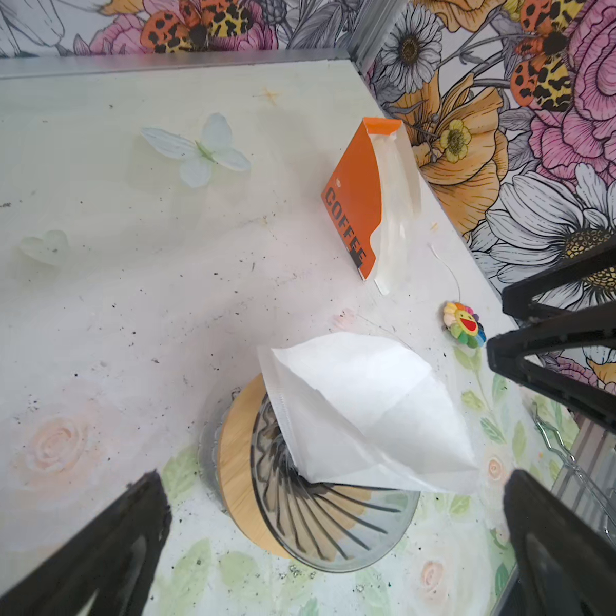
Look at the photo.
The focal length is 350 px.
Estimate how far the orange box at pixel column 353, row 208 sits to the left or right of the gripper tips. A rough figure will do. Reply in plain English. Around 1 in to the right.
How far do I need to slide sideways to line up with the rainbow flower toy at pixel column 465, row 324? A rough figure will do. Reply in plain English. 7 in to the right, approximately.
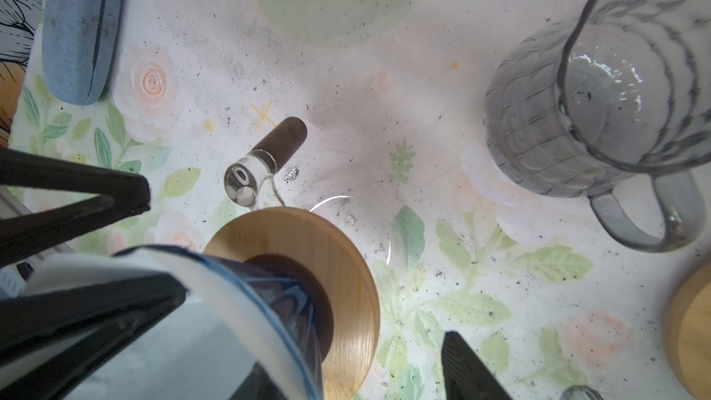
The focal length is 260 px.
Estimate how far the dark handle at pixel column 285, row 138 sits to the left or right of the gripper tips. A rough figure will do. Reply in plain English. Around 2 in to the left.
